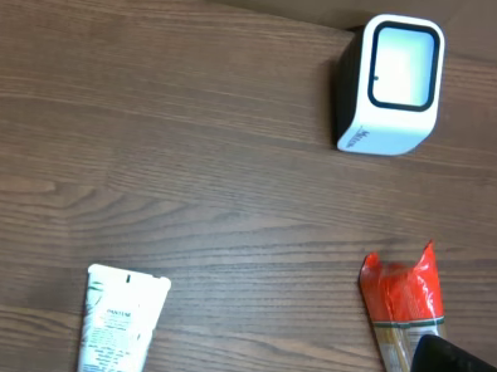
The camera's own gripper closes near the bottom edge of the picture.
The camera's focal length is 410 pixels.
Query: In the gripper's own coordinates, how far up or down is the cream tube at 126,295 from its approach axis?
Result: Down 157mm.
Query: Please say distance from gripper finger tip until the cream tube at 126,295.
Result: Approximately 283mm.
